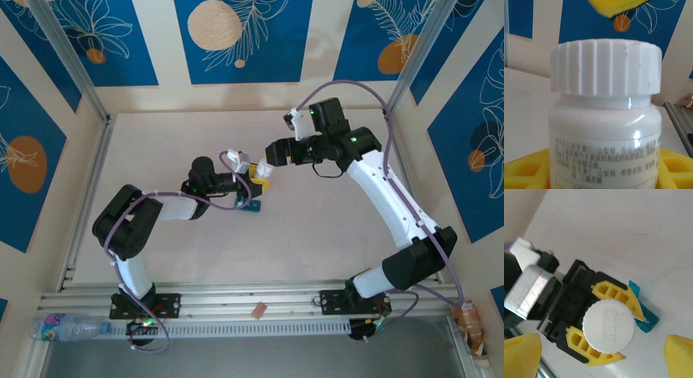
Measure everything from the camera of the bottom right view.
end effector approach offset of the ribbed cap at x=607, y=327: 0.031m.
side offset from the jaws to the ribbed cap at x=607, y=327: 0.004m to the right.
